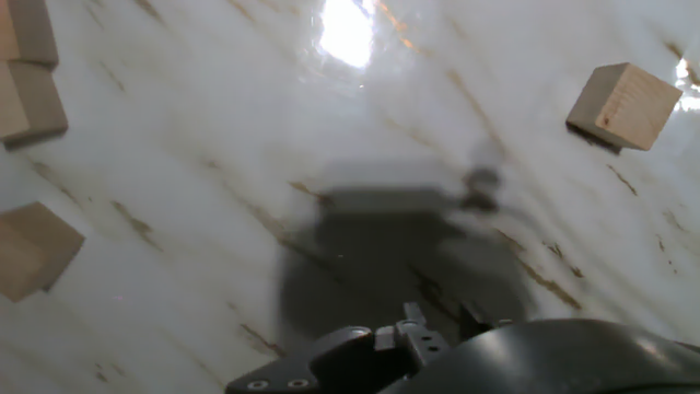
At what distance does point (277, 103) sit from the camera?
40.3cm

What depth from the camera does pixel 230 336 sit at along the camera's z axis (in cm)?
44.1

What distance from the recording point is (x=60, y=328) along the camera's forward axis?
437 millimetres

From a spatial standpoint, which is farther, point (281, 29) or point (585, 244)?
point (585, 244)

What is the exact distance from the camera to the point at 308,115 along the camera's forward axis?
0.405 metres

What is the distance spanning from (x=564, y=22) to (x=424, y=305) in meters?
0.261

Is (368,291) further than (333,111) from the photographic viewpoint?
Yes

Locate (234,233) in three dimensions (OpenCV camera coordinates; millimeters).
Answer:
(-105, 30, 423)

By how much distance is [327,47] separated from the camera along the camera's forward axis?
15.56 inches

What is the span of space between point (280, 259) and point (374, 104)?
0.508ft

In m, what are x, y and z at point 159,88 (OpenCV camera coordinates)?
(-0.159, -0.089, 0.400)

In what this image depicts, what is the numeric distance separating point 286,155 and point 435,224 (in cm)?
14.0

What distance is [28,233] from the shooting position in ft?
1.248

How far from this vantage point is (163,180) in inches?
16.29

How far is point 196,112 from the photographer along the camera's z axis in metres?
0.404

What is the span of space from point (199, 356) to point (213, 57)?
0.259 m

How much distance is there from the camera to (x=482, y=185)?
418 millimetres

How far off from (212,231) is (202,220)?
0.041ft

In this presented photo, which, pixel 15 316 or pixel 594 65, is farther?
pixel 15 316

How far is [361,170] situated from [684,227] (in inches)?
11.14

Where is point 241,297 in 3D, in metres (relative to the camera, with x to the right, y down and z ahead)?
(-0.102, 0.086, 0.434)
